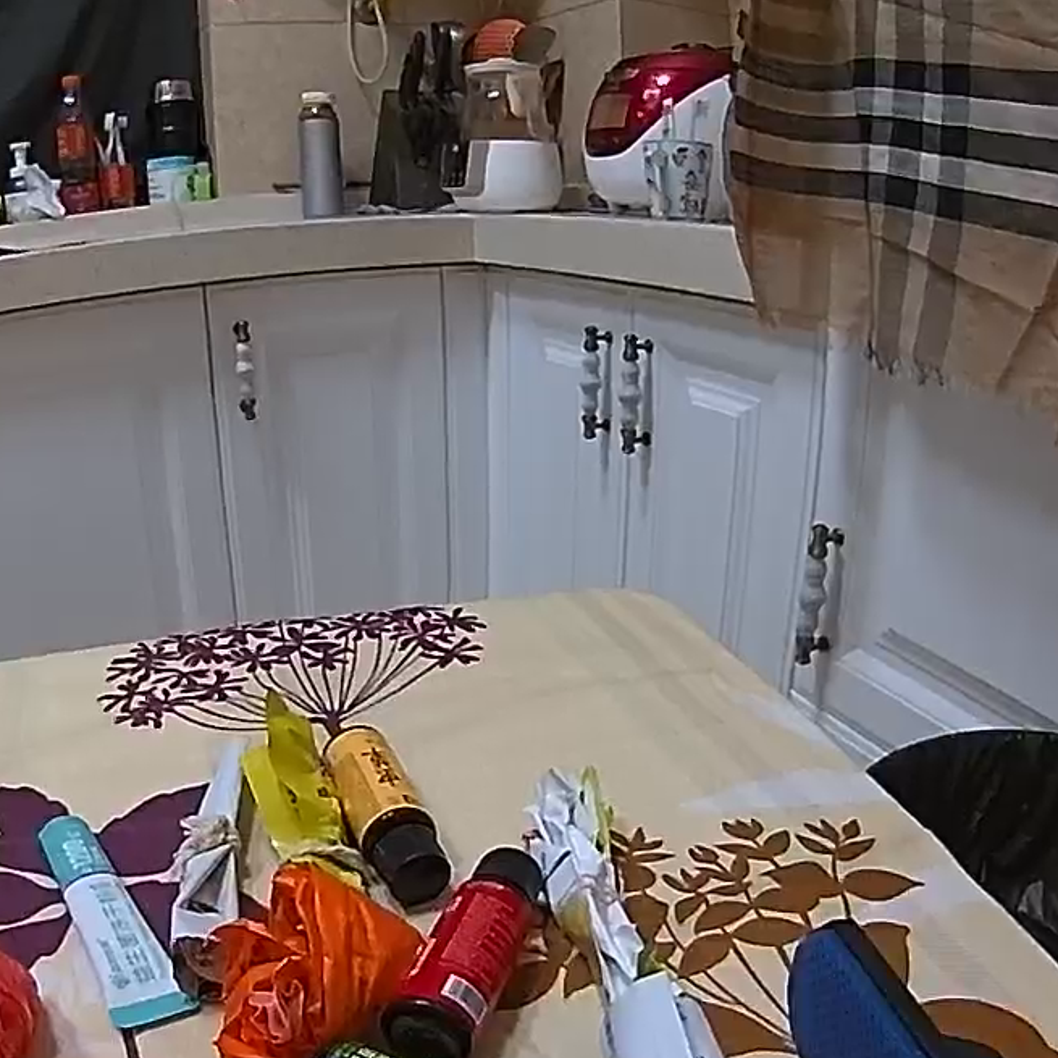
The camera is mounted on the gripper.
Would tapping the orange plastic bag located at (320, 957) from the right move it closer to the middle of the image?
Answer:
no
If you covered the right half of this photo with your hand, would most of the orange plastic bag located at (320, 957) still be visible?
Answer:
yes
